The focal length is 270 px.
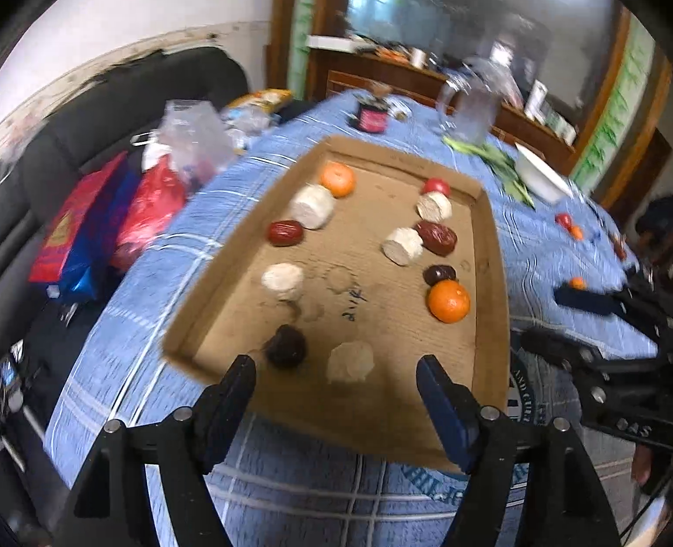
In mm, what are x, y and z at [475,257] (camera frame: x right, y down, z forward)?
(143, -18, 251)

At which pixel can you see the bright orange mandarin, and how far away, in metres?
[449,301], 0.183 metres

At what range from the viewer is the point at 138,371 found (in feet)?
0.431

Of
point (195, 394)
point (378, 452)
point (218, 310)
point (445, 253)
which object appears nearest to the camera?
point (378, 452)

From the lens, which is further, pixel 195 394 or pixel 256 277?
pixel 256 277

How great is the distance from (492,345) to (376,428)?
104 mm

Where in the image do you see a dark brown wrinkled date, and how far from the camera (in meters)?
(287, 345), 0.152 meters

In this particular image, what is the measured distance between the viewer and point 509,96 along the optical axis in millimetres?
683

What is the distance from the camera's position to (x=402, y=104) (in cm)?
53.9

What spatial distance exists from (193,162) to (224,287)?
576 mm

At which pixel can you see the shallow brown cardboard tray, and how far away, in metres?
(490, 264), 0.220 metres

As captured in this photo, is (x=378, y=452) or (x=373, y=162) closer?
(x=378, y=452)

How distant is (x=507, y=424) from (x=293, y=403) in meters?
0.123

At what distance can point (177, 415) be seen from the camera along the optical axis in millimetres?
65

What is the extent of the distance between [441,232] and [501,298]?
8.1 centimetres

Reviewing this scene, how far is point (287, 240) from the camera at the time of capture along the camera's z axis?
21.7 centimetres

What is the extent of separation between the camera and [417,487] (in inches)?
4.82

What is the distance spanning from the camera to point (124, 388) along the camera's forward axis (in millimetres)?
119

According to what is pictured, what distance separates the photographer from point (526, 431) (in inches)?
2.29

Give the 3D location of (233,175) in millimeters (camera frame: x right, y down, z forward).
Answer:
(-118, -114, 279)

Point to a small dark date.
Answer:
(439, 274)

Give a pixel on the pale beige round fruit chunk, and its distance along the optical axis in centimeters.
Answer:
(351, 361), 13.9 centimeters
